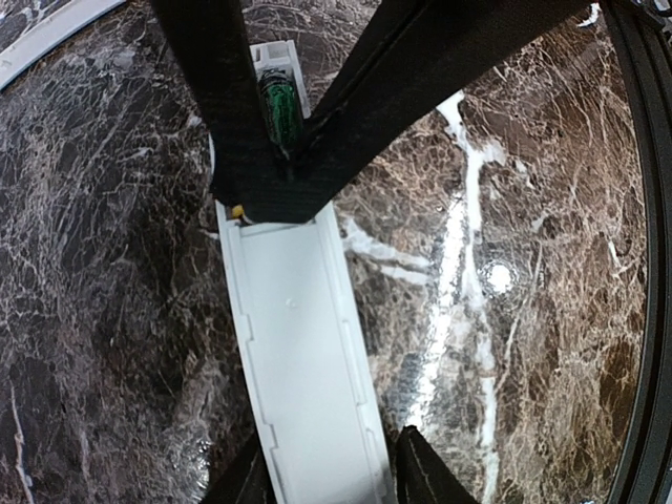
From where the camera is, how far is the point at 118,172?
0.357ft

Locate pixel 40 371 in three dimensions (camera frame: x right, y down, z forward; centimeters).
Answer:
(-9.9, 4.1, 9.3)

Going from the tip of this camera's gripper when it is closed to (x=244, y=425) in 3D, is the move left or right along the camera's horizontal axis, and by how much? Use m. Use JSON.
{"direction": "left", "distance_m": 0.027}

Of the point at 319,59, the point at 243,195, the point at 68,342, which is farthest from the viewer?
the point at 319,59

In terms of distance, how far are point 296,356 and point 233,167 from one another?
43 mm

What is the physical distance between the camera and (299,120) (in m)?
0.092

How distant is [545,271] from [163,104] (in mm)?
151

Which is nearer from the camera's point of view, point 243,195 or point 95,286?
point 243,195

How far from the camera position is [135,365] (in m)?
0.097

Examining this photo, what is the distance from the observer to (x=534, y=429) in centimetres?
10.1

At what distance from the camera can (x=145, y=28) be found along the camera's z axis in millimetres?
123

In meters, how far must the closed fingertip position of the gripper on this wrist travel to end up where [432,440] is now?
0.031

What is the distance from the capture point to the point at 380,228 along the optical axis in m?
0.111

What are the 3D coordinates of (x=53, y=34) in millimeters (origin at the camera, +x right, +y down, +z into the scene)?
(-134, -107, 117)

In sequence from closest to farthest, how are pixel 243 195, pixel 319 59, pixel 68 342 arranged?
pixel 243 195 < pixel 68 342 < pixel 319 59

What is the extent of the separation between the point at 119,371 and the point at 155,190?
60mm

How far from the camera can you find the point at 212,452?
0.307ft

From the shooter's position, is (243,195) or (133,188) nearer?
(243,195)

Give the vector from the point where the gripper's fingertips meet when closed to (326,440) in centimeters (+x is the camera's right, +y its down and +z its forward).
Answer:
(-0.3, -1.1, -1.7)

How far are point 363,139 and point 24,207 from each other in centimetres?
12.9

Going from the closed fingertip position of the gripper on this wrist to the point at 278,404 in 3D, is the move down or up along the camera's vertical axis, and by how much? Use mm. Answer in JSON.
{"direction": "up", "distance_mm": 20}

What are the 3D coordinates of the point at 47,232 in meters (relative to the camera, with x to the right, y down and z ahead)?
(-0.100, -0.008, 0.102)

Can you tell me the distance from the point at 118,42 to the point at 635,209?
0.805 feet

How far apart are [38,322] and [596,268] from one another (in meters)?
0.209

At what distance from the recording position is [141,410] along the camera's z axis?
9.4cm

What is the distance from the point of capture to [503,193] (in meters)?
0.118
